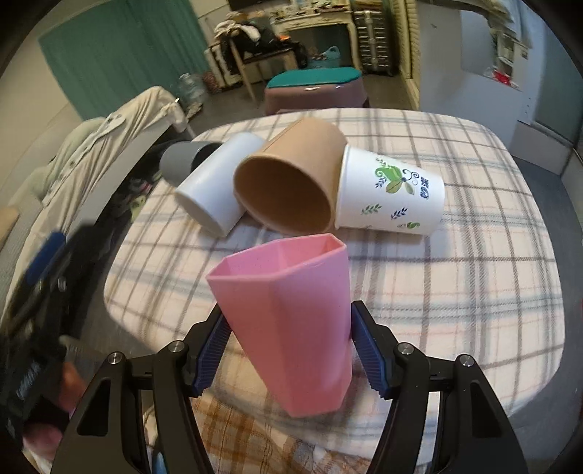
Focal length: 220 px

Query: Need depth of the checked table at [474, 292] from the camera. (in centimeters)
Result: 13.6
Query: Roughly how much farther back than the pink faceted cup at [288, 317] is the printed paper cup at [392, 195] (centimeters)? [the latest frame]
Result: 6.5
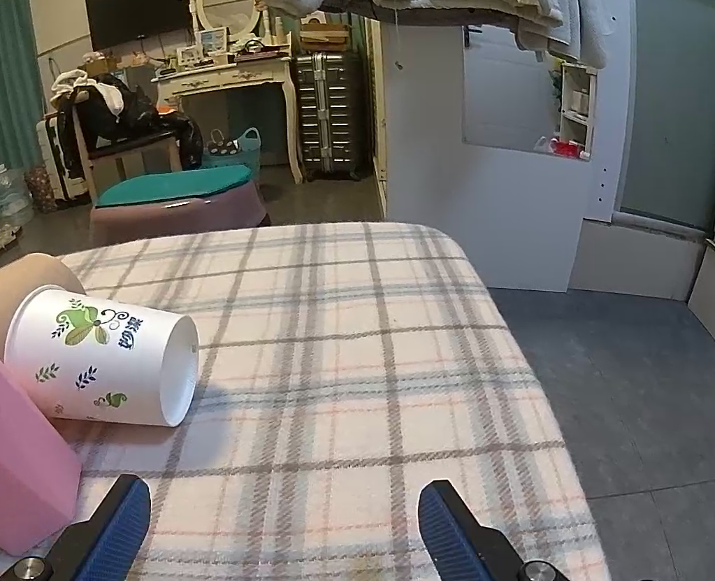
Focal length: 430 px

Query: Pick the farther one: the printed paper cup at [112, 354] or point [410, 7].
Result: point [410, 7]
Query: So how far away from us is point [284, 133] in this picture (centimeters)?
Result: 231.4
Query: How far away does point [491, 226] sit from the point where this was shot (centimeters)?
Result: 121.8
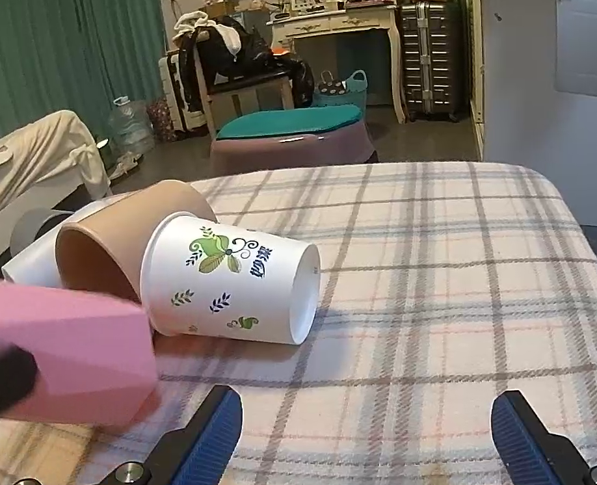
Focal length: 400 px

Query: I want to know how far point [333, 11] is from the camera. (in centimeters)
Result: 201.4
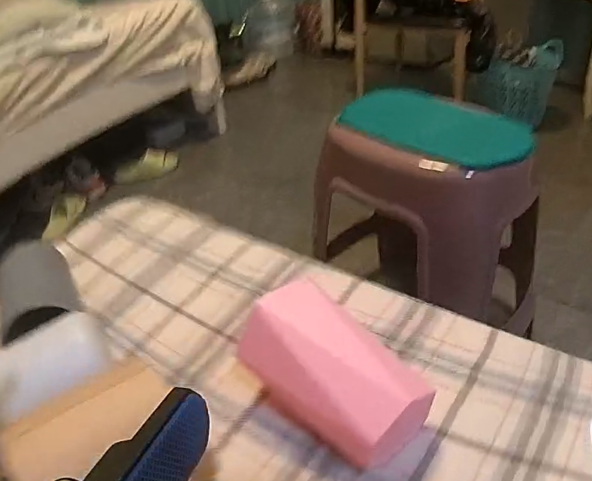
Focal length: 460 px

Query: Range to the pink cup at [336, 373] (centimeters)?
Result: 21.4
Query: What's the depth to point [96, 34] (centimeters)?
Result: 133.4
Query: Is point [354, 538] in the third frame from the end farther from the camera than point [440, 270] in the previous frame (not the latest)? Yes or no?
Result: no
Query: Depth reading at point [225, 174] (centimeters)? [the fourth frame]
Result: 161.4
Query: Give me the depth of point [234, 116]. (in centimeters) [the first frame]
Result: 164.2
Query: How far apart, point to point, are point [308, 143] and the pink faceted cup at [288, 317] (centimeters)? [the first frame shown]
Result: 13.3
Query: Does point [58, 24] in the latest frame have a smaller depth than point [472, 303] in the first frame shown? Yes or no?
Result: no
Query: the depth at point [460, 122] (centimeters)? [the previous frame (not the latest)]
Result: 209.8
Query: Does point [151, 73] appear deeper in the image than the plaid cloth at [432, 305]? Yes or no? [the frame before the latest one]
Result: yes
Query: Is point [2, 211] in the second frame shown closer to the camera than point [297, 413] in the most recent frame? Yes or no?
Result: no
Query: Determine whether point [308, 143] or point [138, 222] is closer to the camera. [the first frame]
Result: point [308, 143]
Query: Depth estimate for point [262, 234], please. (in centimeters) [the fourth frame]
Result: 130.2
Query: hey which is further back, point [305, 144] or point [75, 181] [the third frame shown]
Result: point [75, 181]
